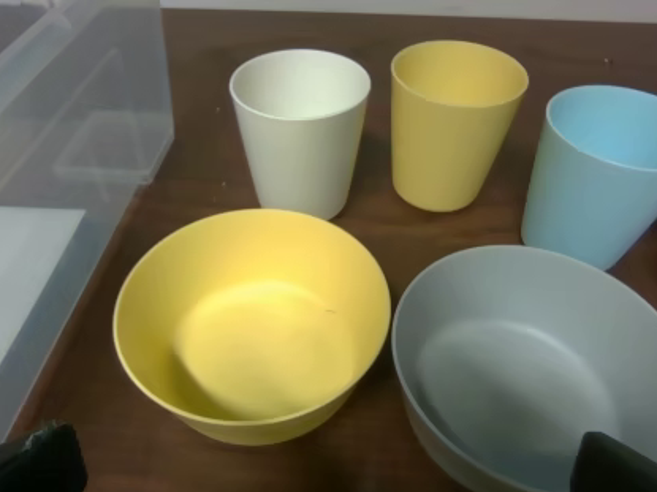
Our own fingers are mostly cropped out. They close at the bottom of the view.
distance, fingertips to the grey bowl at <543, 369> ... 196 millimeters
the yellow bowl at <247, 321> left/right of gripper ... Left
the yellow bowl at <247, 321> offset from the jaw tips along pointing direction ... 169 millimeters
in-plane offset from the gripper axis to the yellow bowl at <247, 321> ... Left by 40 millimeters, down by 62 millimeters
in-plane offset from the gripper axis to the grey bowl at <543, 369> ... Right by 111 millimeters, down by 74 millimeters
